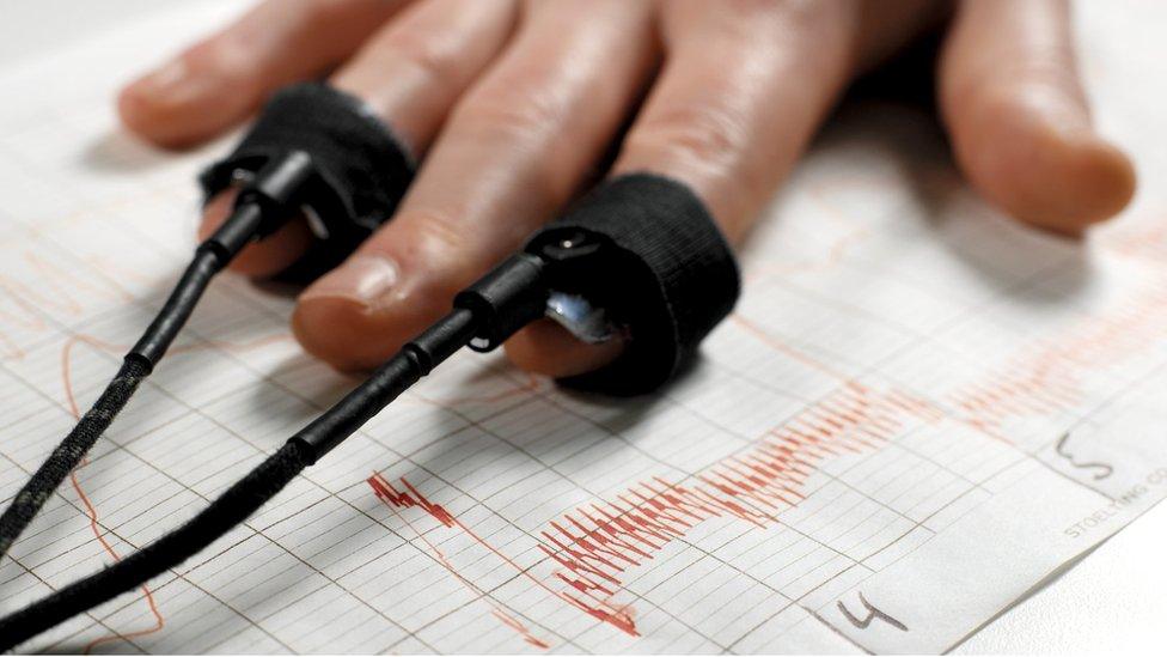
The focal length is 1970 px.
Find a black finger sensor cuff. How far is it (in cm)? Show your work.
Position in the image: (643, 274)
Edge pixels: (615, 178), (672, 375)
Span in the image = √((672 − 615)² + (375 − 178)²) = 205 px
Real span ≈ 2.8 cm
Distance = focal length × real span / span in the image = 1970 × 2.8 / 205 = 26.9 cm
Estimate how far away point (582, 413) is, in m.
0.27
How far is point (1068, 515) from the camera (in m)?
0.26
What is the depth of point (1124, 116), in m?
0.36
